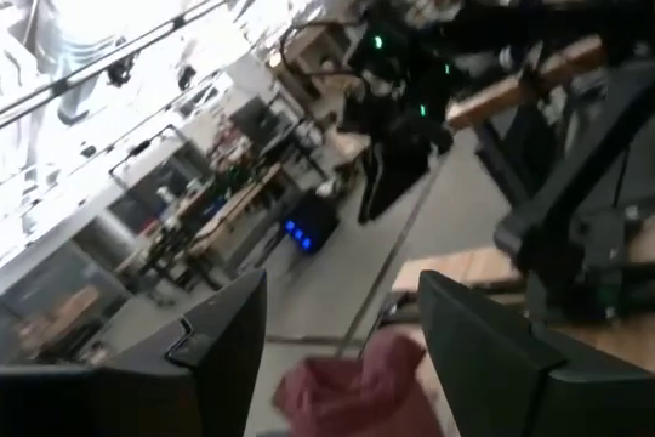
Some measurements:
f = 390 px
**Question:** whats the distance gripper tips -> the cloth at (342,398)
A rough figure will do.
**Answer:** around 0.35 m

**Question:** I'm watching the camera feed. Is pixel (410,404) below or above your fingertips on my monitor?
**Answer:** below

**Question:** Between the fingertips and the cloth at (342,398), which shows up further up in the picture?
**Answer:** the fingertips

